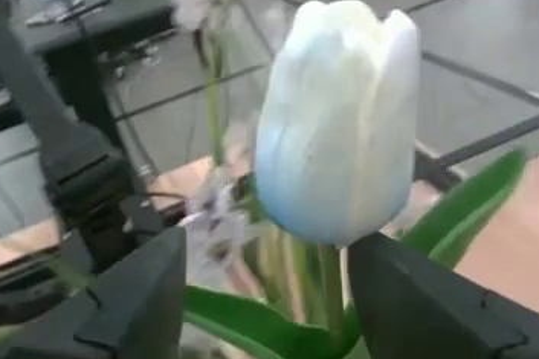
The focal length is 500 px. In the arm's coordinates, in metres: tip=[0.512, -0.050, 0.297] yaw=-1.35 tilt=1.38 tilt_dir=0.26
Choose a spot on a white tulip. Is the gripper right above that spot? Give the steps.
White tulip: at (336, 127)
Where the gripper would land: (269, 243)
Gap right in the image ≈ 0.017 m
Gap up in the image ≈ -0.001 m
Image right, in the arm's axes = (cos(yaw), sin(yaw)) = (cos(-1.35), sin(-1.35)) = (0.219, -0.976)
Image up, in the arm's axes = (-sin(yaw), cos(yaw)) = (0.976, 0.219)
Move = gap right * image right + gap up * image up = 0.017 * (0.219, -0.976) + (-0.001) * (0.976, 0.219) = (0.003, -0.017) m
New position = tip + move = (0.512, -0.050) + (0.003, -0.017) = (0.515, -0.067) m
Distance to move = sqrt(0.003^2 + (-0.017)^2) = 0.017 m
Lined up (within 0.02 m)? 0.017 < 0.02, so yes
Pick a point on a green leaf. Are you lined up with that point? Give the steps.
Green leaf: at (289, 347)
Where the gripper would land: (269, 243)
Gap right in the image ≈ 0.000 m
Gap up in the image ≈ 0.006 m (measured parallel to the ground, though from here the point appears below the landing spot)
Image right, in the arm's axes = (cos(yaw), sin(yaw)) = (cos(-1.35), sin(-1.35)) = (0.219, -0.976)
Image up, in the arm's axes = (-sin(yaw), cos(yaw)) = (0.976, 0.219)
Move = gap right * image right + gap up * image up = 0.000 * (0.219, -0.976) + 0.006 * (0.976, 0.219) = (0.006, 0.001) m
New position = tip + move = (0.512, -0.050) + (0.006, 0.001) = (0.518, -0.049) m
Distance to move = sqrt(0.006^2 + 0.001^2) = 0.006 m
Lined up (within 0.02 m)? 0.006 < 0.02, so yes
